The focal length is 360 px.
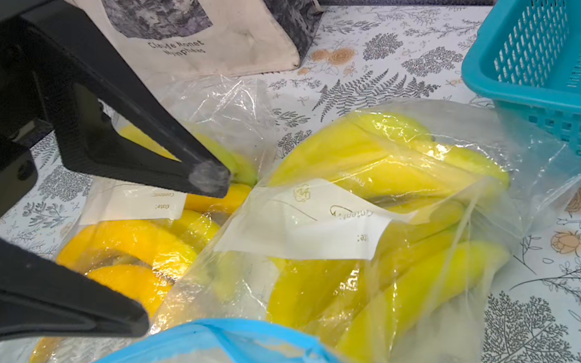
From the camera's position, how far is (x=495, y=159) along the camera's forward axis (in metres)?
0.224

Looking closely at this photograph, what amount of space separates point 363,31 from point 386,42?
0.187ft

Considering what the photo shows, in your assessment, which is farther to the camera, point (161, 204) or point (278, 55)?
point (278, 55)

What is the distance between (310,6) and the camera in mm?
598

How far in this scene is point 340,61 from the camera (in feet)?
1.664

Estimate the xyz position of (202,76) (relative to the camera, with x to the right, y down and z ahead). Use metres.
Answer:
(-0.134, -0.157, 0.614)

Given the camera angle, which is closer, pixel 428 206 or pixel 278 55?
pixel 428 206

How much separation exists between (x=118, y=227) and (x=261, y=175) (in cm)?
13.1

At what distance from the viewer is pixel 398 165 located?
0.230 metres

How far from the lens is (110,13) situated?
0.559 m

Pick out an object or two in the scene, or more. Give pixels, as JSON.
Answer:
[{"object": "blue zip strip", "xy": [150, 353]}]

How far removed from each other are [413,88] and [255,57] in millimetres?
253

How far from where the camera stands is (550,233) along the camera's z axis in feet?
0.796

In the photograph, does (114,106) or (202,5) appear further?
(202,5)

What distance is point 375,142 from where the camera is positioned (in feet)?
0.813

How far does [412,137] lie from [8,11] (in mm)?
201

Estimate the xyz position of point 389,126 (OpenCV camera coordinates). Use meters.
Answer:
(0.072, -0.037, 0.250)

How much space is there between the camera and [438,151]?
22.6 centimetres
